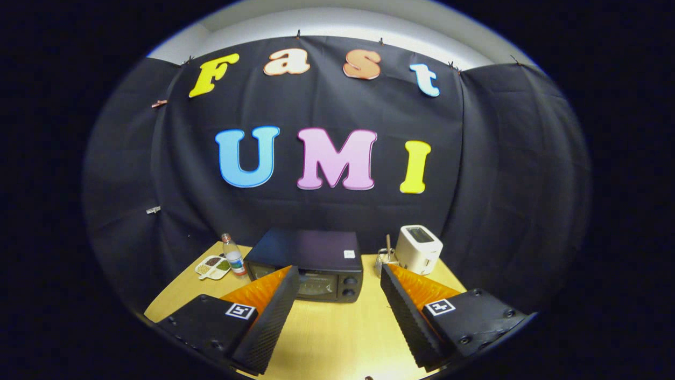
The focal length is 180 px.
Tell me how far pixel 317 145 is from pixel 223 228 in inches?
28.62

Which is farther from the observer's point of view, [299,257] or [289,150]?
[289,150]

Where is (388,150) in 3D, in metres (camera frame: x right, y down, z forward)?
(0.258, -0.235, 0.855)

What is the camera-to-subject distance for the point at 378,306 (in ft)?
1.326

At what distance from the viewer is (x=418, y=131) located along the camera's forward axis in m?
0.863

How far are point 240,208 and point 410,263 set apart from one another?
0.841 meters

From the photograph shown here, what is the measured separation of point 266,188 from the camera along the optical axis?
0.818m

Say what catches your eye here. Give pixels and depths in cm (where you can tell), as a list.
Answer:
- toaster oven (308,261): 42.2 cm
- clear bottle (233,255)
- pale wooden table (336,334)
- white pop-up toaster (419,248): 52.1 cm
- small clear holder (386,259)
- small divided dish (212,267): 51.3 cm

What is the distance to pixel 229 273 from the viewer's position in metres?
0.511

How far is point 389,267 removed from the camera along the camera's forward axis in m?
0.130

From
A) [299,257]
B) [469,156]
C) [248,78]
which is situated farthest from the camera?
[469,156]

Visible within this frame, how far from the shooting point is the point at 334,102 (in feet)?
2.553

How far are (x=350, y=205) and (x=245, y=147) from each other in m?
0.623

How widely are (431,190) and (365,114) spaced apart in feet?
1.997

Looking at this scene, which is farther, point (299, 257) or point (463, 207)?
point (463, 207)

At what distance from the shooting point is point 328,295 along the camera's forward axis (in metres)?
0.419

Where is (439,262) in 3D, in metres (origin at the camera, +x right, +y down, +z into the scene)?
(0.438, 0.354, 0.605)

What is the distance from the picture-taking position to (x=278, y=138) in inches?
30.89
